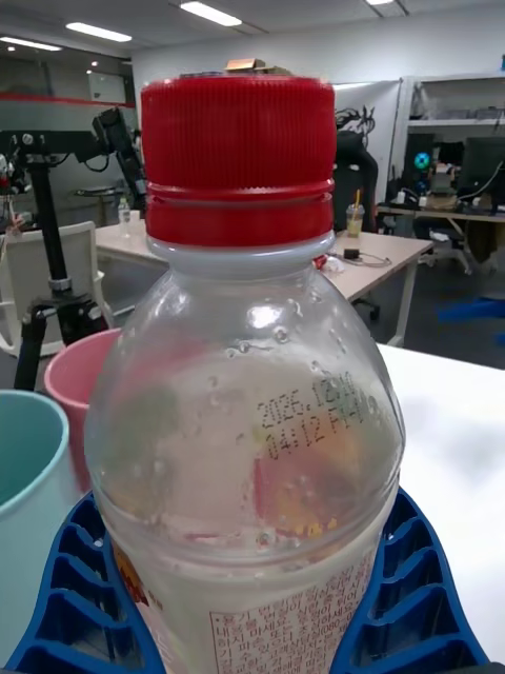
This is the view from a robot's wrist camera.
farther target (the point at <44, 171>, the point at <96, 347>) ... The point at <44, 171>.
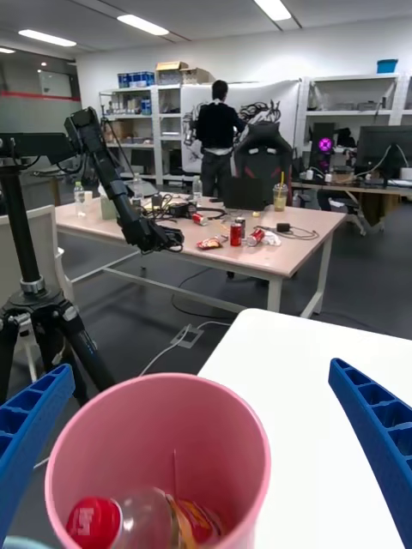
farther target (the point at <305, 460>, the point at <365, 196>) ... The point at <365, 196>.
